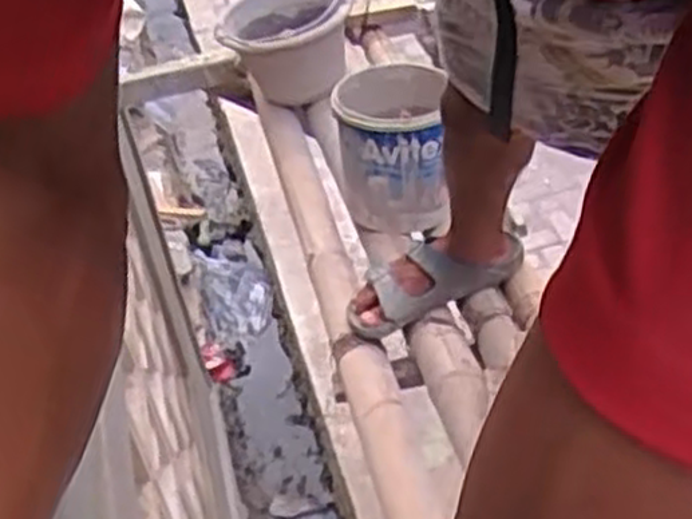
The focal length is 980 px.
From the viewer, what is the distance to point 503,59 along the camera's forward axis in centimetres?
61.1

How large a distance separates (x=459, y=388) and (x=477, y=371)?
31 mm

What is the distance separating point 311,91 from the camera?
5.556 feet

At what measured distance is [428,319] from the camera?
1.246 meters

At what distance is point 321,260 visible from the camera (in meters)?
1.372

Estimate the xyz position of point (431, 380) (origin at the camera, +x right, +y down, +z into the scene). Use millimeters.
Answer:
(105, 148, 1190)

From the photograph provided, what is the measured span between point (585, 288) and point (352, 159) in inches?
45.96

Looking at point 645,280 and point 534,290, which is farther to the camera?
point 534,290

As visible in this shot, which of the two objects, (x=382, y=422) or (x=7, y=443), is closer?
(x=7, y=443)

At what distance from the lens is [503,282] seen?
1294 millimetres

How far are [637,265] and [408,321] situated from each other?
1033 mm

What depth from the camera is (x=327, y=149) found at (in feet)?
5.393

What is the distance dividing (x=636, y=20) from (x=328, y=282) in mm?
814

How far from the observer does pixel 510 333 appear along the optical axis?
1227mm

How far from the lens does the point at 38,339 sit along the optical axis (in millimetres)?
360

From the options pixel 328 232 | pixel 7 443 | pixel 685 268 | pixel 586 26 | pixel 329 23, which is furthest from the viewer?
pixel 329 23

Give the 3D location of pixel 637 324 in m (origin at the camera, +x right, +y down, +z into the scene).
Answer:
(0.061, 0.014, 0.202)

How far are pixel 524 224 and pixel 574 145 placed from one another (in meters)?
0.493

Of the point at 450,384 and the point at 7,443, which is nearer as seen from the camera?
the point at 7,443

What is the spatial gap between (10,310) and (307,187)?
1270 millimetres

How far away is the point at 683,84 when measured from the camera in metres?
0.205

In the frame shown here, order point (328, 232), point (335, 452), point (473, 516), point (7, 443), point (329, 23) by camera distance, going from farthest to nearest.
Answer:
point (335, 452) > point (329, 23) > point (328, 232) > point (7, 443) > point (473, 516)

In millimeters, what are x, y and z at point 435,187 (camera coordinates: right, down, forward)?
(124, -99, 1347)
